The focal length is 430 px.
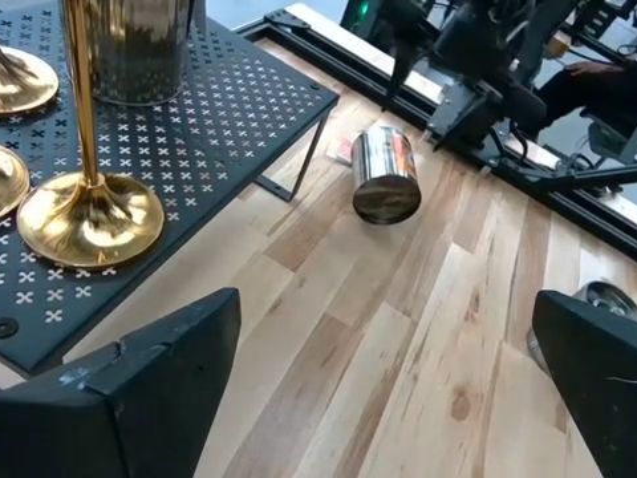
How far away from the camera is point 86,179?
213 millimetres

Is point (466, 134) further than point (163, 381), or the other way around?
point (466, 134)

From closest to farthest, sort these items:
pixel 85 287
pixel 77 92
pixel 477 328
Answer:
pixel 77 92 < pixel 85 287 < pixel 477 328

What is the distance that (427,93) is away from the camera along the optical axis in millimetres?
775

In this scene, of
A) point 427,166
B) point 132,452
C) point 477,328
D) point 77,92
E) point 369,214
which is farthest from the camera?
point 427,166

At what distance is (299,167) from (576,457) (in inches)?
16.81

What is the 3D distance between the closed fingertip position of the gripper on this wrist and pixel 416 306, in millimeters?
357

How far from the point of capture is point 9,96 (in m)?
0.266

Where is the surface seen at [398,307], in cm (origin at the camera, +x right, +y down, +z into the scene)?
(8.4, 7.1, 44.3)

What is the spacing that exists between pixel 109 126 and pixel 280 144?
114 millimetres

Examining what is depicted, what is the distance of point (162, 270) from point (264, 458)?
0.592 ft

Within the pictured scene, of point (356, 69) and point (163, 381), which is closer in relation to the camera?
point (163, 381)

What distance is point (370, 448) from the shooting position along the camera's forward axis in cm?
34.1

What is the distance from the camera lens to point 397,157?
47.6cm

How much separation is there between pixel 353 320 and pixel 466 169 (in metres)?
0.376

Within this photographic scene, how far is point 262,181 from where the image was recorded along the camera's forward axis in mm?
497

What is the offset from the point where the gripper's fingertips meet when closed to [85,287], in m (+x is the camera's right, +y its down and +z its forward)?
(-0.129, 0.003, 0.104)

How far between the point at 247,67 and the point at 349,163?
0.742ft

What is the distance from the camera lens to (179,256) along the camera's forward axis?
0.401m

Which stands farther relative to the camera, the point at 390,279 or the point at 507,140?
the point at 507,140

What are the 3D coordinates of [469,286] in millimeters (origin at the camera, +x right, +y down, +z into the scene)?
(178, 56, 496)

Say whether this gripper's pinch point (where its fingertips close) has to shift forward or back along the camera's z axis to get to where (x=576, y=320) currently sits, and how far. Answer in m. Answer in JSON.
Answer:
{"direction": "back", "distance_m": 0.023}

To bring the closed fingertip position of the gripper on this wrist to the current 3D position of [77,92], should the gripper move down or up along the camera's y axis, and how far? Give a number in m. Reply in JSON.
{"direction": "up", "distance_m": 0.079}

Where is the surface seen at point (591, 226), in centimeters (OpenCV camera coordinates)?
(45.0, -2.1, 67.4)

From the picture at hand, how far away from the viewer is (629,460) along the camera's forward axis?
7.2cm

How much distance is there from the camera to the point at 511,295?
51.0cm

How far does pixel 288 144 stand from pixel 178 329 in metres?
0.268
